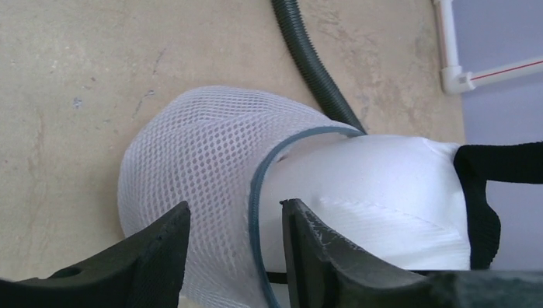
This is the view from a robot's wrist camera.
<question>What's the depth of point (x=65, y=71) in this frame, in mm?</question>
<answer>~225 millimetres.</answer>
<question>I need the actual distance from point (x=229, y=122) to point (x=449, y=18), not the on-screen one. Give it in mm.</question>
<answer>~596 millimetres.</answer>
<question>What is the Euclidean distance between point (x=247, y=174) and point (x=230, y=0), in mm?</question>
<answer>~224 millimetres.</answer>
